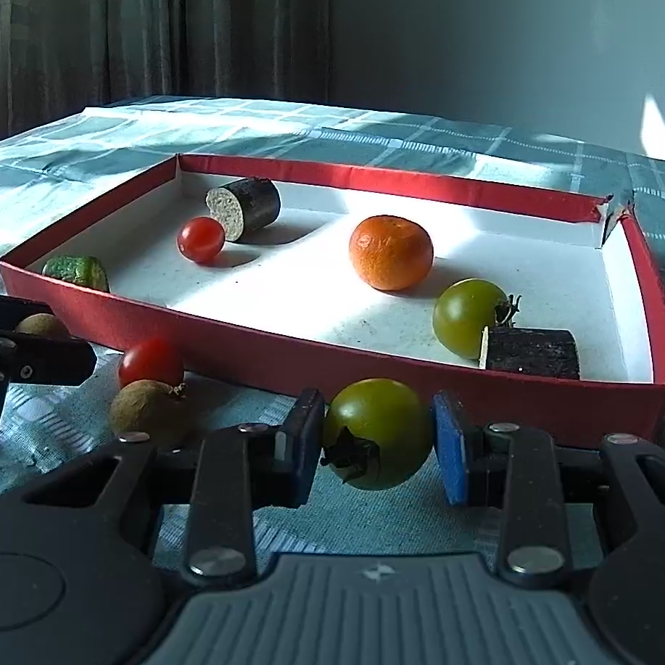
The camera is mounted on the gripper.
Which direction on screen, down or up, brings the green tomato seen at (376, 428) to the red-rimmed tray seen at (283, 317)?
up

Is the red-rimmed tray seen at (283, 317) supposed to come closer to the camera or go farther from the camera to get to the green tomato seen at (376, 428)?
closer

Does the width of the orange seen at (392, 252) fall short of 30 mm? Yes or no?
no

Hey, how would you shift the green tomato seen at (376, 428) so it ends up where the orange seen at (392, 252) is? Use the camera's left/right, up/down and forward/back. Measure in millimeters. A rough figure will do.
right 7 mm, up 48 mm, forward 142 mm

